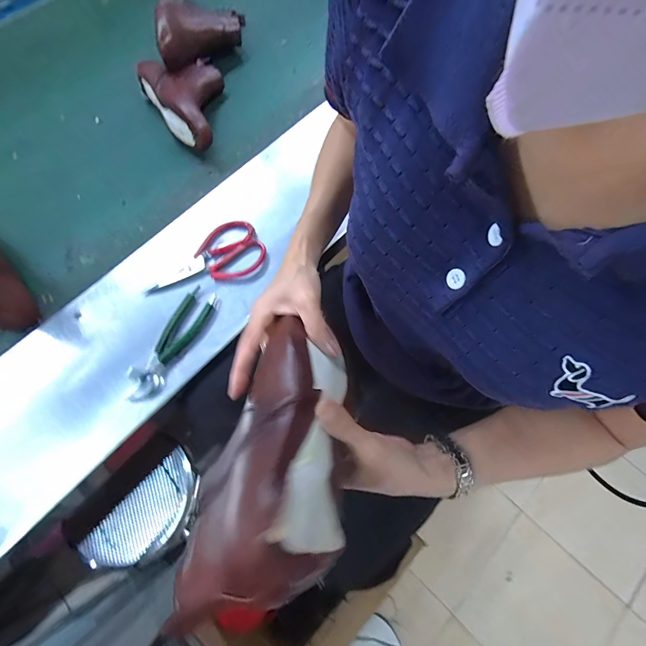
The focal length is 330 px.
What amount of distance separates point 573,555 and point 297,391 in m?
1.371

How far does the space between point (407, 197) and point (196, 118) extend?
567mm

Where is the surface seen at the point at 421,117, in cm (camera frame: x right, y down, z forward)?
(5.6, -11.7, 18.9)

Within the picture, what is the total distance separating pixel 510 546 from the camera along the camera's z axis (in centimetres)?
109.2

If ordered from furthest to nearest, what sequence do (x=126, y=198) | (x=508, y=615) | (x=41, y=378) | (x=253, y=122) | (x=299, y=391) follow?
1. (x=508, y=615)
2. (x=253, y=122)
3. (x=126, y=198)
4. (x=41, y=378)
5. (x=299, y=391)

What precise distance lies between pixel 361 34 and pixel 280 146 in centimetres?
46.5

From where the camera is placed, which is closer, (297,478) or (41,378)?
(297,478)

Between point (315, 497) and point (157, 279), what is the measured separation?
1.509 ft

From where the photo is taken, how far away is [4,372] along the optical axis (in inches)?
19.10

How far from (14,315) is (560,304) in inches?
27.14

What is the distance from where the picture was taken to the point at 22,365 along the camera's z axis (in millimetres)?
492

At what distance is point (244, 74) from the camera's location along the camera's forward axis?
2.382ft

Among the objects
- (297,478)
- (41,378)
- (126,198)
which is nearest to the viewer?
(297,478)

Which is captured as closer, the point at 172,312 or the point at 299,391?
the point at 299,391

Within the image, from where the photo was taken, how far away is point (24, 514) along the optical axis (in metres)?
0.431

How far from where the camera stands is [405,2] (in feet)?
0.568

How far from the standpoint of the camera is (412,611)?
103.8 centimetres

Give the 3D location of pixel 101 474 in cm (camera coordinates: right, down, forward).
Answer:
(-32.4, 22.1, 48.4)

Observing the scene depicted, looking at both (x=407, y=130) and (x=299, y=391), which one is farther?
(x=299, y=391)

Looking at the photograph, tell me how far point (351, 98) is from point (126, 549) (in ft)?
2.784

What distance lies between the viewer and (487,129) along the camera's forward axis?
0.160m

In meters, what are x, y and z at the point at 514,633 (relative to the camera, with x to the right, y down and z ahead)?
(0.580, 0.941, 1.003)

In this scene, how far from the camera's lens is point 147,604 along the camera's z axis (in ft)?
3.449
